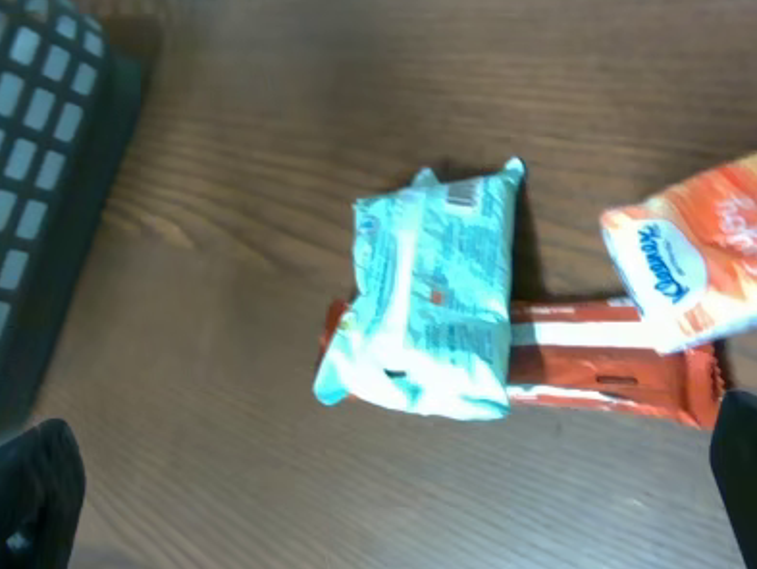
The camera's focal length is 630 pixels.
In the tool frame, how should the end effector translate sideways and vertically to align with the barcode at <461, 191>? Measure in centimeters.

Right by 3.4 centimeters, down by 2.8 centimeters.

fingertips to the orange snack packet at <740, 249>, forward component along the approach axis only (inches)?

4.6 inches.

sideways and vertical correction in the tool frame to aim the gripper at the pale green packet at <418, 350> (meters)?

Right by 0.013 meters, down by 0.066 meters.

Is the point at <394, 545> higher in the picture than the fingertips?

No.

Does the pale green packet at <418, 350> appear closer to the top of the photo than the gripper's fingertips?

Yes.

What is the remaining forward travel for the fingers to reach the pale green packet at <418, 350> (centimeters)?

12.4 centimeters.

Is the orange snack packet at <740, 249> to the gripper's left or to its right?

Right.

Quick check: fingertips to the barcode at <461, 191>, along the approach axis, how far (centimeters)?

19.1 centimeters.

